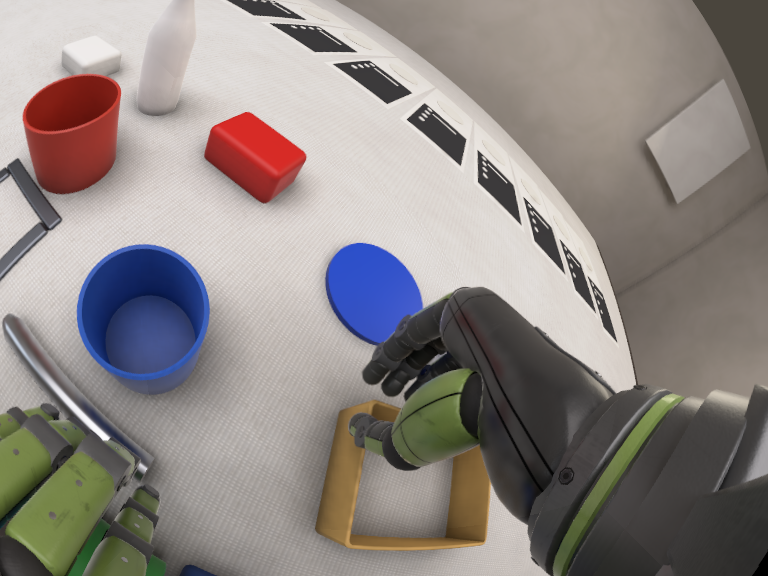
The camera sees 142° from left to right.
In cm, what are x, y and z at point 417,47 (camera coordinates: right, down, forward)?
(22.4, -161.0, 163.3)

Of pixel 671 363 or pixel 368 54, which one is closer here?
pixel 368 54

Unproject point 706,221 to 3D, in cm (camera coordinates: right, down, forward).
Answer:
(271.5, -56.0, 154.7)

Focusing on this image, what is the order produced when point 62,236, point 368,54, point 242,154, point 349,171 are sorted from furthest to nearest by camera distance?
point 368,54 → point 349,171 → point 242,154 → point 62,236

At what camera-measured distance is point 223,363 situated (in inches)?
7.45

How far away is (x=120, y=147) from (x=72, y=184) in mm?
70

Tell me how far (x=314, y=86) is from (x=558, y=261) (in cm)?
72.2

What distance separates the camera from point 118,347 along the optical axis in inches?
5.75

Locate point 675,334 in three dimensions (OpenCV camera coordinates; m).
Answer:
(2.215, 0.353, 1.598)

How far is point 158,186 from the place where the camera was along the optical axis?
21.1 centimetres

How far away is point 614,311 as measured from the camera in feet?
3.428

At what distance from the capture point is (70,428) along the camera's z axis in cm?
5.8

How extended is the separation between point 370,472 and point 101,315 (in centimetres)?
21.9

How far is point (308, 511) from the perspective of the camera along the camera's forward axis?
0.558 ft

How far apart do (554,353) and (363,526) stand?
0.199m

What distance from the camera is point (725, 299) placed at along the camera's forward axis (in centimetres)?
127.9

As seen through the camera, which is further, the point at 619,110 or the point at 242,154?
the point at 619,110

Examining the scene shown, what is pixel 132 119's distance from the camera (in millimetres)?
214

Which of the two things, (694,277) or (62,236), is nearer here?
(62,236)

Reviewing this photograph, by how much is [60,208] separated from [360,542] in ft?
1.079

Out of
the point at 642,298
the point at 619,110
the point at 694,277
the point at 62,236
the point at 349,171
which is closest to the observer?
the point at 62,236

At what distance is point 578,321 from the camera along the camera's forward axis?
65.3 cm

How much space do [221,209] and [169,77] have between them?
16.0 centimetres
